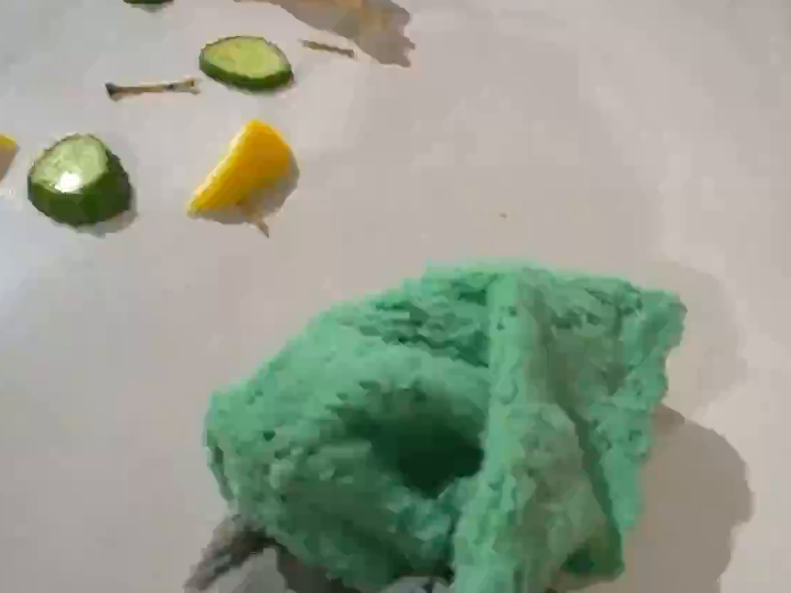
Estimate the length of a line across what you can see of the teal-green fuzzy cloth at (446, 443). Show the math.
True size ≈ 6.6 cm
Edges: (344, 582), (572, 274)
Size in the image = sqrt((572 - 344)^2 + (582 - 274)^2) = 383 px
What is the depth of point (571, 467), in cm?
10.4
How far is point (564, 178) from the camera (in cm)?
23.1
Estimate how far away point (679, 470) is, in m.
0.173
